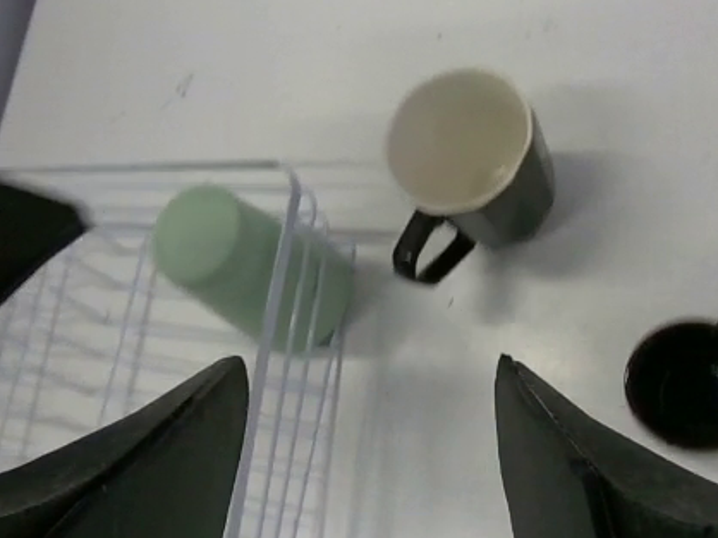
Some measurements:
(1) Turn this picture upside down. Is the black mug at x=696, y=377 then on the left or right of the mint green tumbler?
Solution: left
(2) Suppose I flip the picture like a mirror. Where does the mint green tumbler land relative to the black mug: left or right?
Solution: right
(3) With a dark bar growing down from the image's top, would the black mug stay uncovered longer than the mint green tumbler?
Solution: yes
